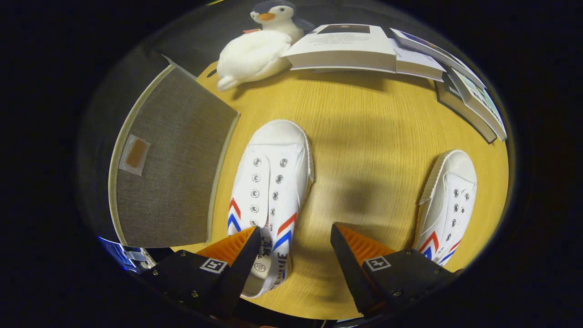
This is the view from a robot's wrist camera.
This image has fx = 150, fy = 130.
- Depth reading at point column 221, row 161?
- 233 mm
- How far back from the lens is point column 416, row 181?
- 144 mm
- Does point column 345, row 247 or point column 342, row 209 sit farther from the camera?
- Point column 342, row 209
